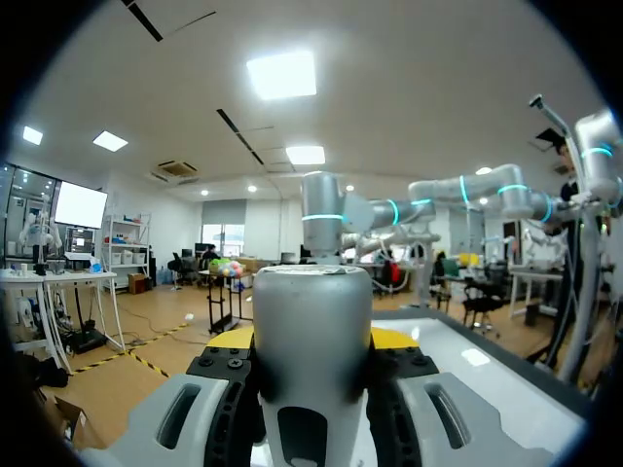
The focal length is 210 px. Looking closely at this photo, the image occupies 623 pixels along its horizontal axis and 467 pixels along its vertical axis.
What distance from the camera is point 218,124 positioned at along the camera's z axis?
216.6 cm

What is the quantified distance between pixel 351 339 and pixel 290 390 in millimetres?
33

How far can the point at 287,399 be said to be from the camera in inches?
2.57

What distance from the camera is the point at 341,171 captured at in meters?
3.935

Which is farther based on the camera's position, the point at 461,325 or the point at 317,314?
the point at 461,325

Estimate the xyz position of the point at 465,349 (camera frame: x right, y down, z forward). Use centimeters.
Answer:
(37.3, 27.4, 36.0)

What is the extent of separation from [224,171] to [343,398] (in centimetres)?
437.5

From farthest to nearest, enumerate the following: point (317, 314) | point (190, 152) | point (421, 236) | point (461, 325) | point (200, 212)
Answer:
point (200, 212)
point (190, 152)
point (421, 236)
point (461, 325)
point (317, 314)

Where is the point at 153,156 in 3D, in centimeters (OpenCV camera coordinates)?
(-287.4, -148.9, 255.6)

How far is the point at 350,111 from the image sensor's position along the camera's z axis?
6.813ft

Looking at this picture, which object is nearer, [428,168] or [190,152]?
[190,152]

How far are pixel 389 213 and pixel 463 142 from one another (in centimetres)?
290.9

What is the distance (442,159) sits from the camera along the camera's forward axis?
115.02 inches

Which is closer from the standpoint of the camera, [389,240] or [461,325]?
[461,325]

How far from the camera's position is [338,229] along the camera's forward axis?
0.482m

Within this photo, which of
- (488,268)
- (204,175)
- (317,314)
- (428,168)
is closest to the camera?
(317,314)

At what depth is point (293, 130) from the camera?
2534mm

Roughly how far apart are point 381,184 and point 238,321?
3.857 meters

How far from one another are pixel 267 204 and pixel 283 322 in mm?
5199

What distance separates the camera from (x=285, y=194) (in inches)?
198.46

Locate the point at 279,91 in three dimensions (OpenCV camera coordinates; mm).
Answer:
(-369, -1500, 1663)

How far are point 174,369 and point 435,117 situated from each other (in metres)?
3.760

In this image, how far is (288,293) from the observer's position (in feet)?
0.229
